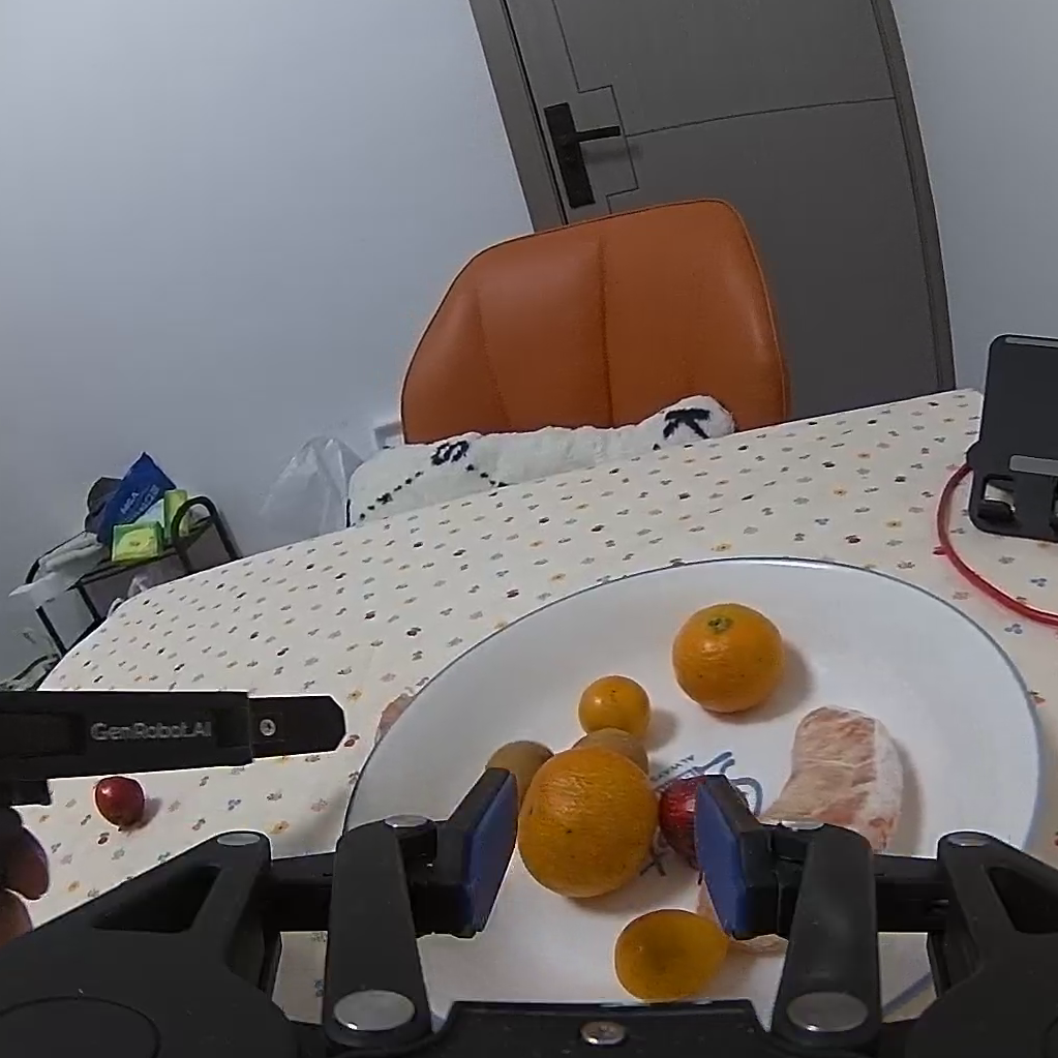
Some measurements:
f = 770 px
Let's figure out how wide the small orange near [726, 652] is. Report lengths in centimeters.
3.8 cm

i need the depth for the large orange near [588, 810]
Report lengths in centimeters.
20.3 cm

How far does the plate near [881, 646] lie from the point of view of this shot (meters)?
0.251 m

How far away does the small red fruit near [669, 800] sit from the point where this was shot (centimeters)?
21.2 cm

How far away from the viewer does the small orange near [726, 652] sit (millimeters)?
256 mm

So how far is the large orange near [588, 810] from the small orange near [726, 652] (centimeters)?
8.0 cm

